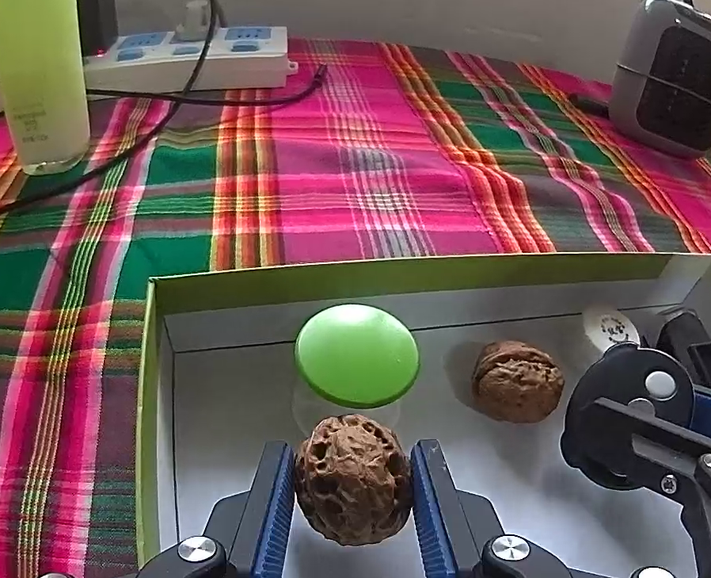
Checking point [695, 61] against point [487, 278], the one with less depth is point [487, 278].
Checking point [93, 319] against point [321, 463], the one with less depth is point [321, 463].
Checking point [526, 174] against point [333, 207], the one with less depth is point [333, 207].
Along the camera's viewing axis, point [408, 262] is 5.9 inches out.
